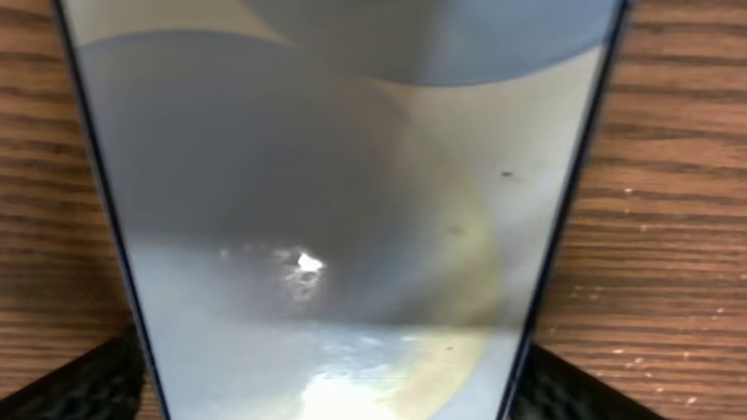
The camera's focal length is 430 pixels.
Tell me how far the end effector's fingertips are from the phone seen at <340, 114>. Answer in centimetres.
5.7
